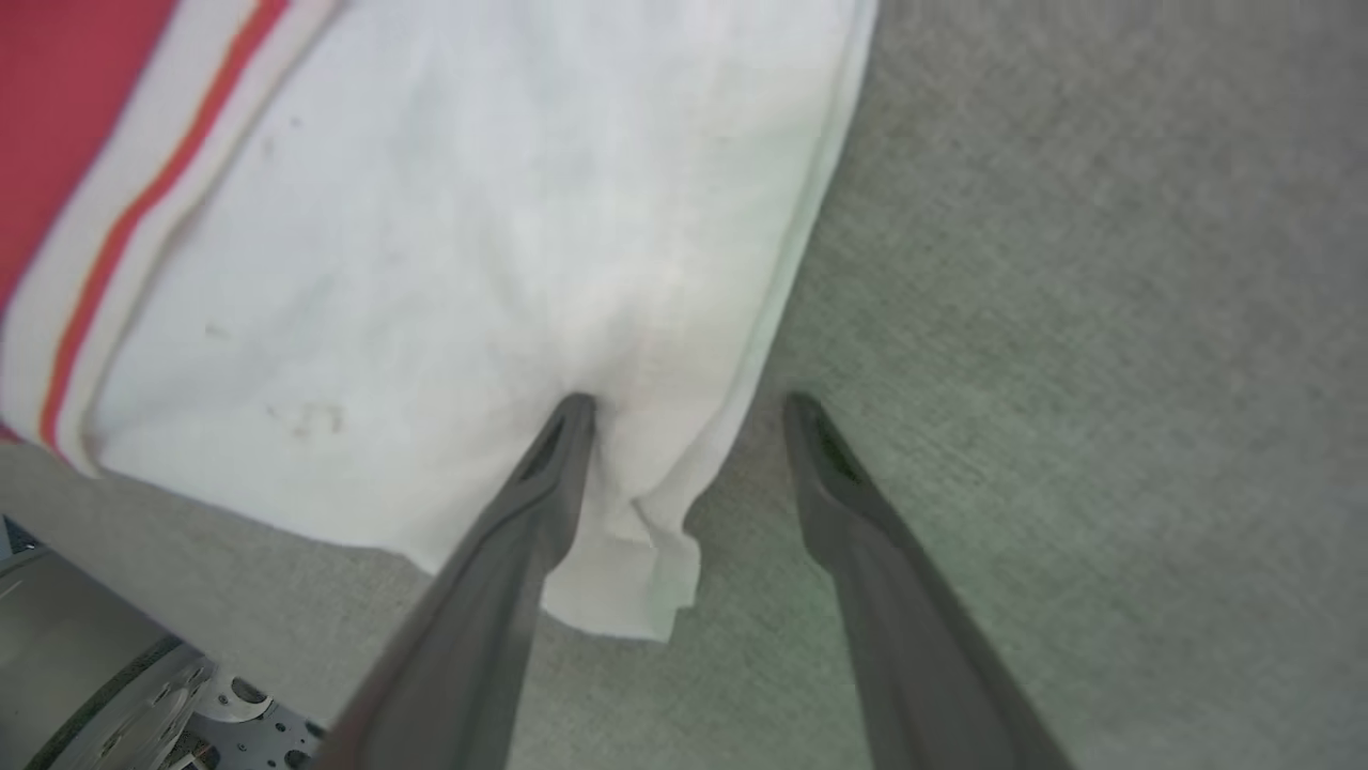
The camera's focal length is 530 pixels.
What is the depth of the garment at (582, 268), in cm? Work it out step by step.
Real size ≈ 9.7 cm
Opposite edges: (234, 157), (774, 330)
Size in pixels = √((774 − 234)² + (330 − 157)²) = 567 px
Depth = focal length × real size ÷ size in pixels = 530 × 9.7 ÷ 567 = 9.1 cm
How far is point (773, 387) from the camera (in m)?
0.091
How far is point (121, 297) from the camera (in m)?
0.092
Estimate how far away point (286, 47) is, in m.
0.080
